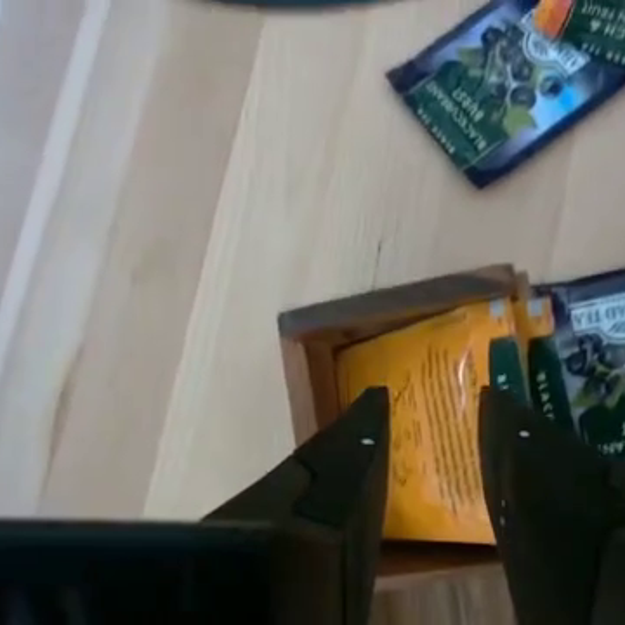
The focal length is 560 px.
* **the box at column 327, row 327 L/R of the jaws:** left
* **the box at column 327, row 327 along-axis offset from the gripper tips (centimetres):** 5.6
